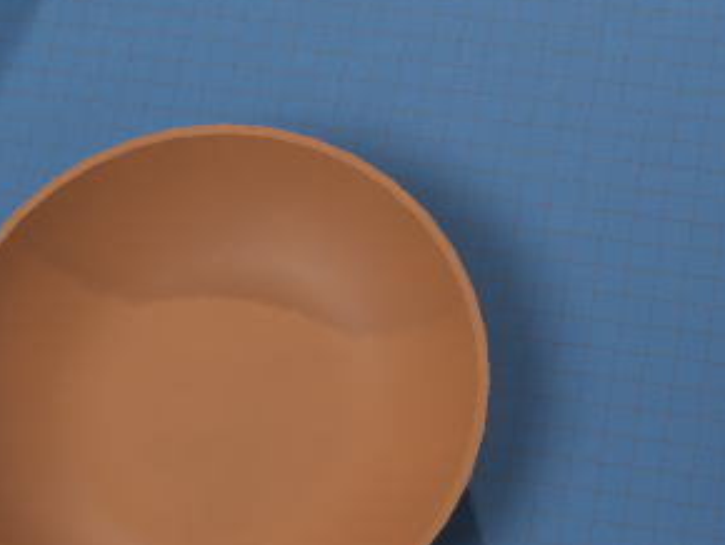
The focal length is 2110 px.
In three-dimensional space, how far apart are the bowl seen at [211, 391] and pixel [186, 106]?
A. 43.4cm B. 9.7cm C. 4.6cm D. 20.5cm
B
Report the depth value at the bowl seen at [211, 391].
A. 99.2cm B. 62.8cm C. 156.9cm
B
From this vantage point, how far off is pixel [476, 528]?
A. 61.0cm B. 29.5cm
A
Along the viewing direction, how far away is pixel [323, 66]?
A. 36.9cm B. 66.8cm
B
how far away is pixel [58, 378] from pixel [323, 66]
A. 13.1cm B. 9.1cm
A
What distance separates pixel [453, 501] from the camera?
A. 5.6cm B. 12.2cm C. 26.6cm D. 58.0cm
D
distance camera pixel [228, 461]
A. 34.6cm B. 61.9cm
B
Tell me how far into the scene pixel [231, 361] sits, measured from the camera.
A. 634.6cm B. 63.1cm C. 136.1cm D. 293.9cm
B
